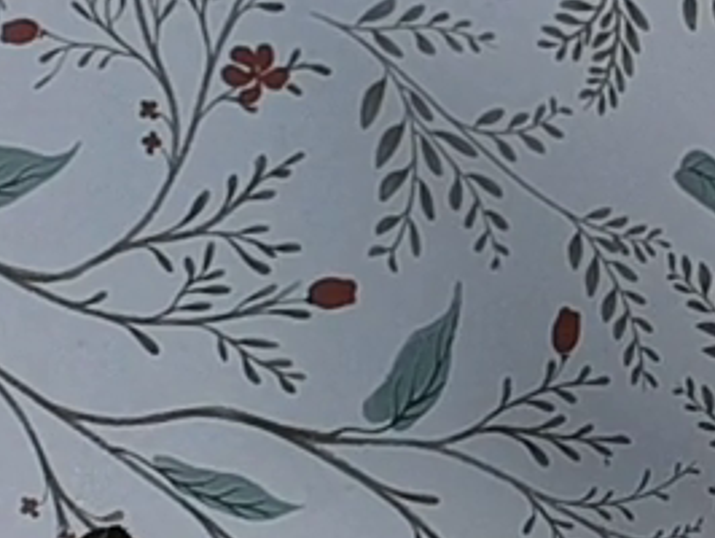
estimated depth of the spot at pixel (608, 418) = 19.3cm
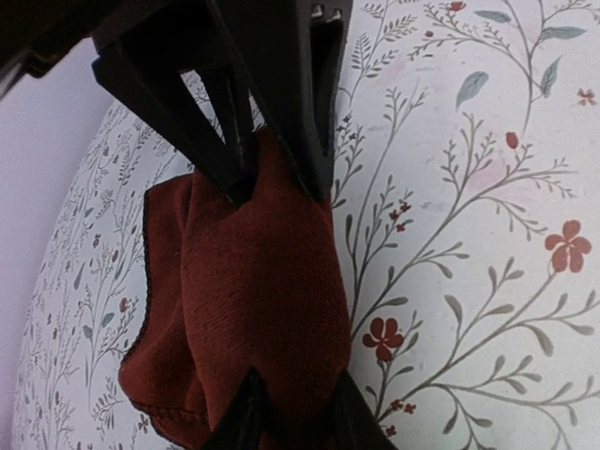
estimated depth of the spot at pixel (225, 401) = 8.7cm
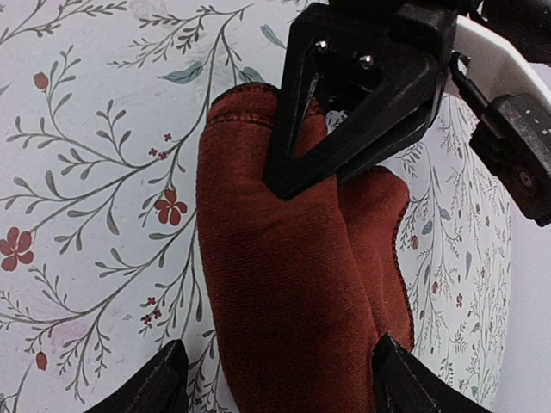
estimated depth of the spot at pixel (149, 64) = 13.0cm
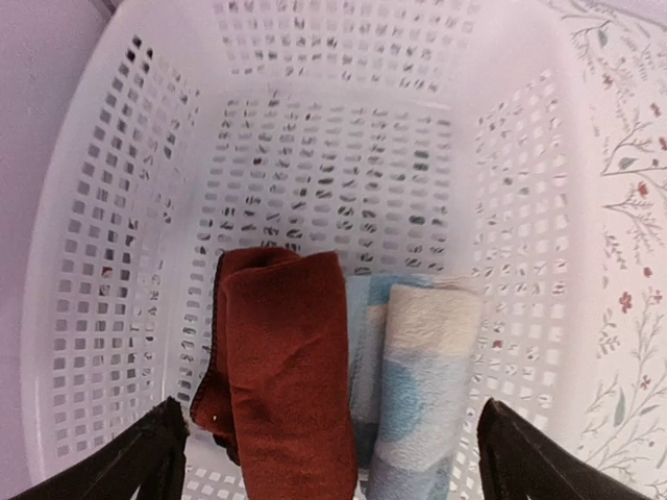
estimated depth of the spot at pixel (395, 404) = 16.4cm
